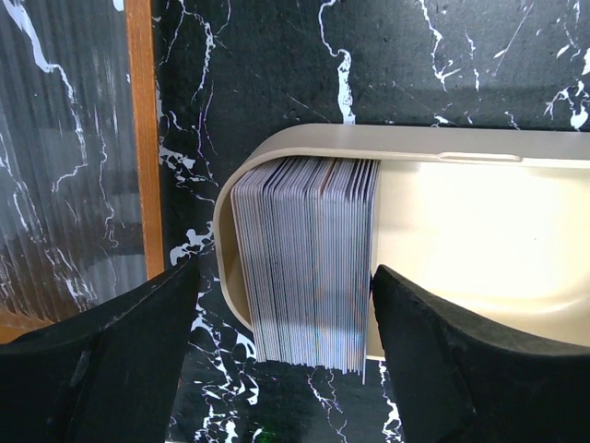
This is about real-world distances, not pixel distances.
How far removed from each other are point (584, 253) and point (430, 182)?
81 millimetres

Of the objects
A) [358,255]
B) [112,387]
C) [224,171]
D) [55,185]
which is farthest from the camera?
[55,185]

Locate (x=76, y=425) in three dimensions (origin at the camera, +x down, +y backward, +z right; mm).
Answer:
(38, -68, -40)

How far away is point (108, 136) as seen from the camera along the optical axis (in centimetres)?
18.3

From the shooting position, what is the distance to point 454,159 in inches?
4.54

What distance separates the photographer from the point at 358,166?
0.131 m

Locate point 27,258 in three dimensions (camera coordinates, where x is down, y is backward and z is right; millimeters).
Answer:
(23, -238, -174)

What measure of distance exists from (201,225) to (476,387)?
0.532ft

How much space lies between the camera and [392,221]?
17.4 cm

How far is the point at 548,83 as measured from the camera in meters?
0.139

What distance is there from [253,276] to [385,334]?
2.06 inches

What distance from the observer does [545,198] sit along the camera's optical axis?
156 millimetres

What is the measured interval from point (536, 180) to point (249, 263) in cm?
12.7

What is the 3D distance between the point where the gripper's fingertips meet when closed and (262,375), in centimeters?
14.4

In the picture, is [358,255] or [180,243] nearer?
[358,255]

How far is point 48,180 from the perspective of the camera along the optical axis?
8.00 inches

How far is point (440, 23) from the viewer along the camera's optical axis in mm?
135

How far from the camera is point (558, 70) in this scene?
13.6cm

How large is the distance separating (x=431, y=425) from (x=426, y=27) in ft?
0.441

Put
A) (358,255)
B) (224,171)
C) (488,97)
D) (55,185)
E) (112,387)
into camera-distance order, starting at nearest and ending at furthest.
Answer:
(112,387) → (358,255) → (488,97) → (224,171) → (55,185)

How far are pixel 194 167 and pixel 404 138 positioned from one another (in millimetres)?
104

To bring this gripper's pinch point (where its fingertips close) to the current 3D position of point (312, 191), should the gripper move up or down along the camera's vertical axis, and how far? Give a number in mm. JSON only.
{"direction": "up", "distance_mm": 29}

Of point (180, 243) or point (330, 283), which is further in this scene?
point (180, 243)

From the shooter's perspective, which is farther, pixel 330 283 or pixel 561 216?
pixel 561 216

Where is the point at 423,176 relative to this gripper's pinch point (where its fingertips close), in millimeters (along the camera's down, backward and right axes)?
(-40, -12, 62)

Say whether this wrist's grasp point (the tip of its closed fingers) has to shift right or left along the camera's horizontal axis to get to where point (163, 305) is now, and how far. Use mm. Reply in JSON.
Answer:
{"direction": "left", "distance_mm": 36}

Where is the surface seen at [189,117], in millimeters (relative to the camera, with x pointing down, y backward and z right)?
(-51, -171, -47)
